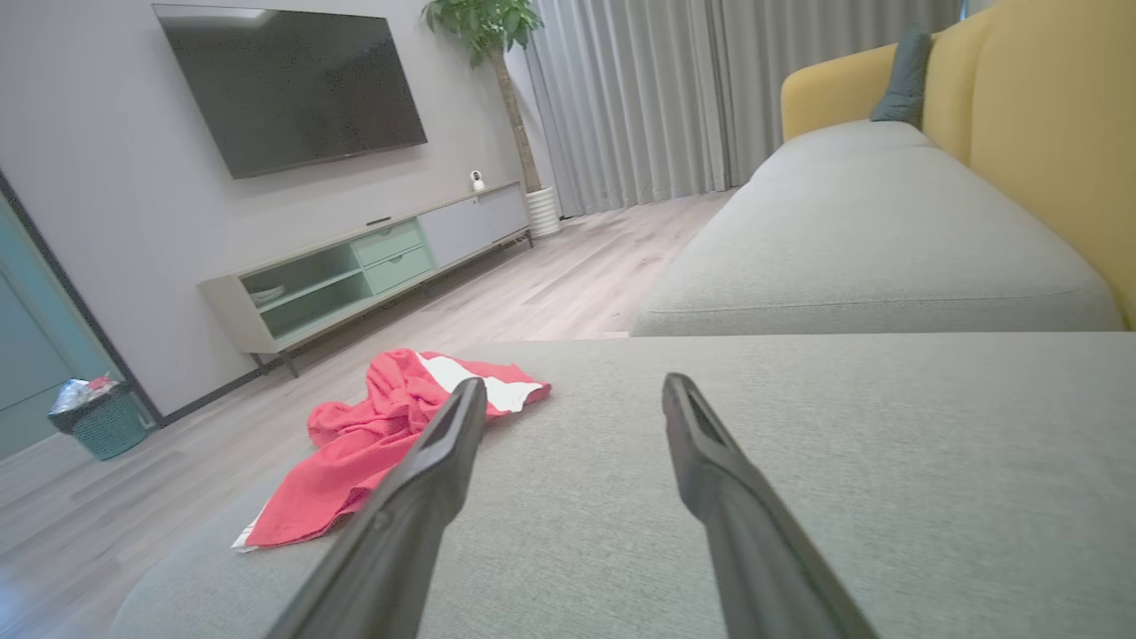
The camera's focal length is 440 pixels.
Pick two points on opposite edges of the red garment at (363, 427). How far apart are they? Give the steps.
Actual size ≈ 25.1 cm
Edge pixels: (262, 546), (420, 361)
Size in the image = √((420 - 262)² + (546 - 361)²) = 243 px
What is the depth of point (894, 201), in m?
0.74
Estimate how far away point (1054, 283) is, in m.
0.43
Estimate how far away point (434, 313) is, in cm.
233.0
